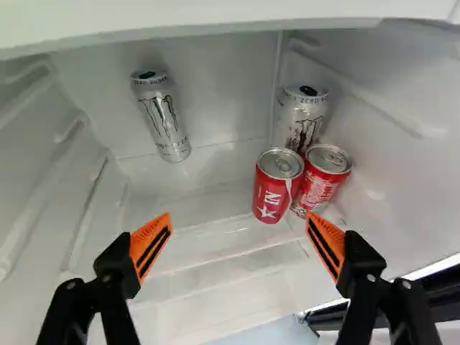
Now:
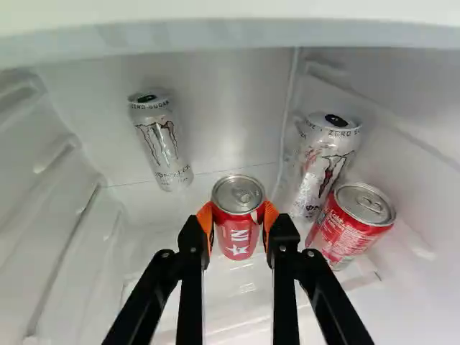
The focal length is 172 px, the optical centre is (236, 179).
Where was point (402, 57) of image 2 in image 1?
[360, 33]
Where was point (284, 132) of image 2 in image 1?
[273, 107]
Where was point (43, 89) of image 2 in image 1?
[54, 69]
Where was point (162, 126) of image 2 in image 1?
[162, 100]
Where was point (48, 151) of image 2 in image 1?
[63, 125]
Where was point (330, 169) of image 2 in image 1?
[303, 133]
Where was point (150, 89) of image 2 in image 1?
[150, 66]
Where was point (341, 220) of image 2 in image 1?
[311, 173]
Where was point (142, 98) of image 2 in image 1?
[143, 74]
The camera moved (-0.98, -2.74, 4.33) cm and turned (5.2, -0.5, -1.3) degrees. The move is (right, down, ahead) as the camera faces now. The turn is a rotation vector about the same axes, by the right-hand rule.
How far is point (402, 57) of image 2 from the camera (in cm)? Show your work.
Match in image 1: (360, 33)
Lens distortion: too large to triangulate
Depth by eye ≈ 14.2 cm
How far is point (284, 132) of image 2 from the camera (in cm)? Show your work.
Match in image 1: (273, 107)
Lens distortion: small
With the camera's turn undone = (273, 107) rotated by (-5.2, 0.5, 1.3) degrees = (275, 125)
Disparity in x = 275 − 284 = -9 px, too small to triangulate
Depth by eye ≈ 34.2 cm
